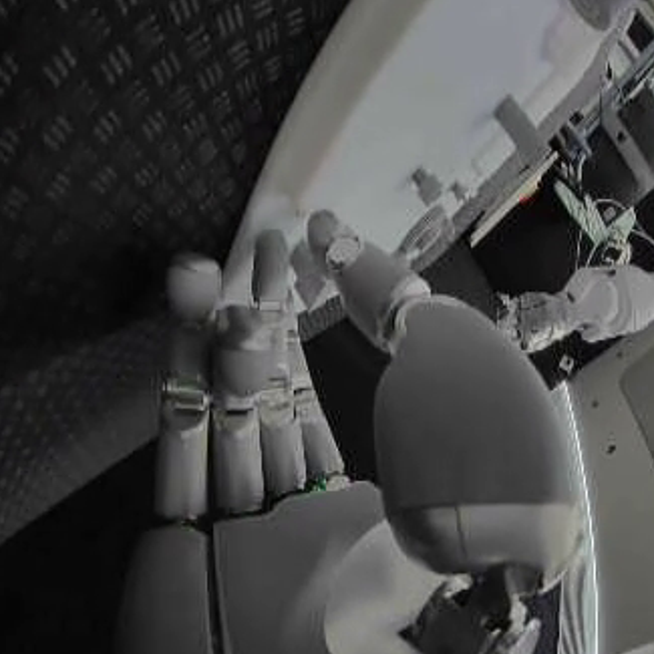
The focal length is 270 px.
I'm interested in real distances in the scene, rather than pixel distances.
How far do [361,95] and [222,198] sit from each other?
5.4cm

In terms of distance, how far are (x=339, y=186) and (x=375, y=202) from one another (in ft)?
0.121

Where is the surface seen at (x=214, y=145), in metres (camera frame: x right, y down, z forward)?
(-0.034, -0.043, 0.070)

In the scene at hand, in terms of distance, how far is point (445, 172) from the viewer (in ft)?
0.526

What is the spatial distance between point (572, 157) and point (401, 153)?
1409mm

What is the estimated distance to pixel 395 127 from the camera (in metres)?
0.084

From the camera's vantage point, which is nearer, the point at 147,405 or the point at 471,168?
the point at 147,405

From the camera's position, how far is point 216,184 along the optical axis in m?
0.081

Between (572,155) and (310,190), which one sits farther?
(572,155)

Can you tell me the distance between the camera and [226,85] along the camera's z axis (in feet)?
0.190

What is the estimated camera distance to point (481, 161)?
218 mm

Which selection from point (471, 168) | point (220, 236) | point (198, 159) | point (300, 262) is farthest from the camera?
point (471, 168)

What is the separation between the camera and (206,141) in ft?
0.220

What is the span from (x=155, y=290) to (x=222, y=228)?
3.3cm

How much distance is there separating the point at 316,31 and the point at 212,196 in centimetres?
5.3

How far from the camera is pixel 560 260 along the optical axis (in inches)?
74.05

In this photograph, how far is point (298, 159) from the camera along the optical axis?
0.080 metres

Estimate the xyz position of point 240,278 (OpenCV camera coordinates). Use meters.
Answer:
(-0.041, -0.018, 0.125)

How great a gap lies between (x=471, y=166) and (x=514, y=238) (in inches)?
101.74

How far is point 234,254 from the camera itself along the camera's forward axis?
11.0 cm

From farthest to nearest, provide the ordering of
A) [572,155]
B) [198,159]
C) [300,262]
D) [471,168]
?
[572,155] → [471,168] → [300,262] → [198,159]

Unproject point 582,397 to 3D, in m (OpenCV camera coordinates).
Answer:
(2.147, 0.481, 1.612)

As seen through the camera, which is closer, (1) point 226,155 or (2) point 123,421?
(1) point 226,155
